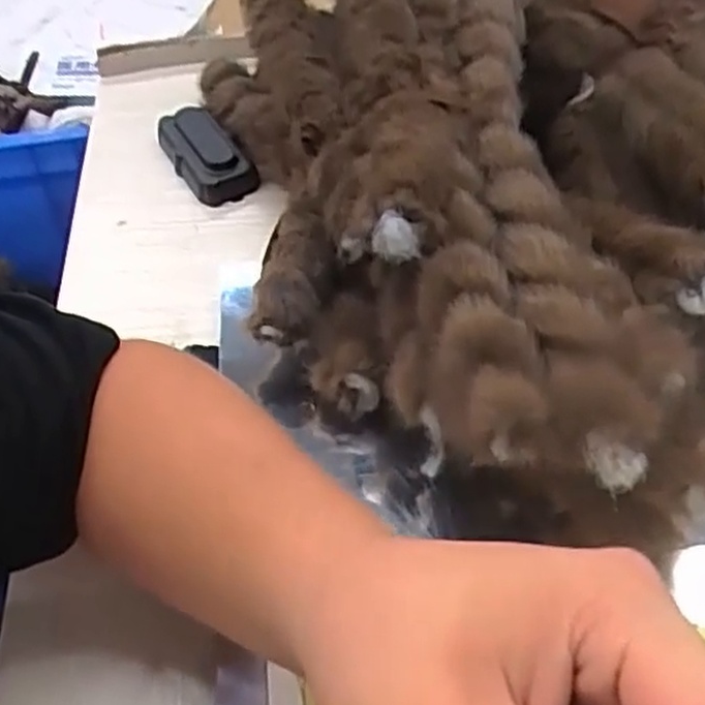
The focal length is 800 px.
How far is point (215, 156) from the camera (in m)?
0.64
